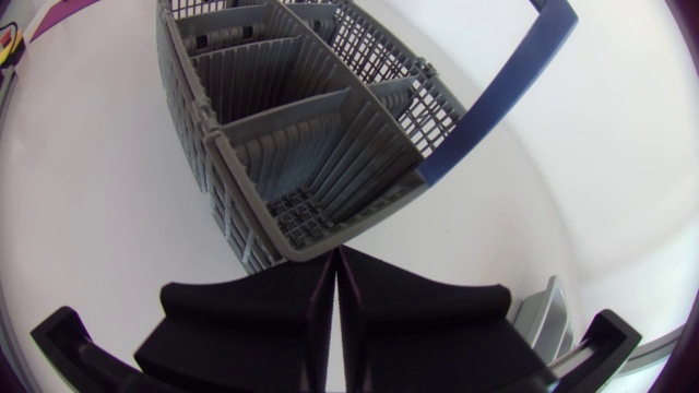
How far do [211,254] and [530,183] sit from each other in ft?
1.814

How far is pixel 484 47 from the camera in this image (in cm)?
44.1

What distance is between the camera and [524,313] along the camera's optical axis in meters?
0.227

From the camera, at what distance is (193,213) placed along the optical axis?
168mm

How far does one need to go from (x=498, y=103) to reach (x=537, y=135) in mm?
544

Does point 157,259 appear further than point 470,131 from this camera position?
Yes

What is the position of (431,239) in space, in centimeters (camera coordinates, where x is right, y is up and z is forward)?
(9.6, -5.8, 24.1)

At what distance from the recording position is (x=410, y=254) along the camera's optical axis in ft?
0.732

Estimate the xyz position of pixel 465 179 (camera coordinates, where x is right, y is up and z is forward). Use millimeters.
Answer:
(173, 6, 310)

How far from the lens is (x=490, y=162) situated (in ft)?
1.188

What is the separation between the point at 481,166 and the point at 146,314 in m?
0.439

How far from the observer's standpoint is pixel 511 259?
283 mm

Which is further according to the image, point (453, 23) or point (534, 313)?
point (453, 23)

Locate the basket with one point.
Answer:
(286, 223)

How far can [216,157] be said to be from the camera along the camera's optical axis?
0.088 m

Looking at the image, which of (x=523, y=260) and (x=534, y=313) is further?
(x=523, y=260)

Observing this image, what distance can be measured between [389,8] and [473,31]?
0.235 metres

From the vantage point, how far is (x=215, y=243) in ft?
0.540
